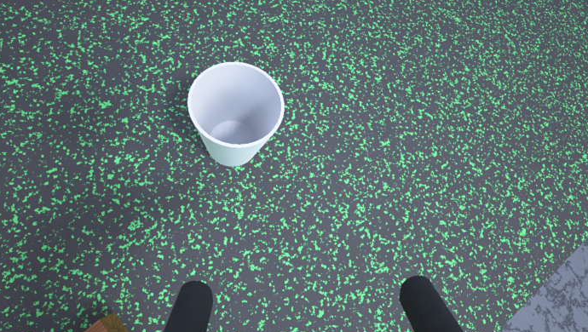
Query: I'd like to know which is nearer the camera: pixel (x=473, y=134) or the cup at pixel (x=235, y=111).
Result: the cup at pixel (x=235, y=111)
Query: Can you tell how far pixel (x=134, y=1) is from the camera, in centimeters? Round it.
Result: roughly 43 cm
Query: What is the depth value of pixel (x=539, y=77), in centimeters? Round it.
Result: roughly 57 cm
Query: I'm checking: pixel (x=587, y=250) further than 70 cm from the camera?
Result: yes
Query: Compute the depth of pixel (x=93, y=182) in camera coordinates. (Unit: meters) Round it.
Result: roughly 0.35 m
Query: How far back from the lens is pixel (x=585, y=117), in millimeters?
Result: roughly 563 mm
